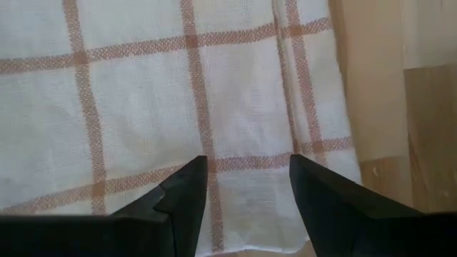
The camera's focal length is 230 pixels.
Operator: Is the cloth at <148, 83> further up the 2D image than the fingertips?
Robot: Yes.
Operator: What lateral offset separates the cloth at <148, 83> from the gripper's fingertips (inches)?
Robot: Approximately 2.0 inches to the left.
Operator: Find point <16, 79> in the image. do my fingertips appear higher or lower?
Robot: The fingertips are lower in the image.
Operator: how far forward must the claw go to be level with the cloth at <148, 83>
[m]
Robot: Roughly 0.024 metres.
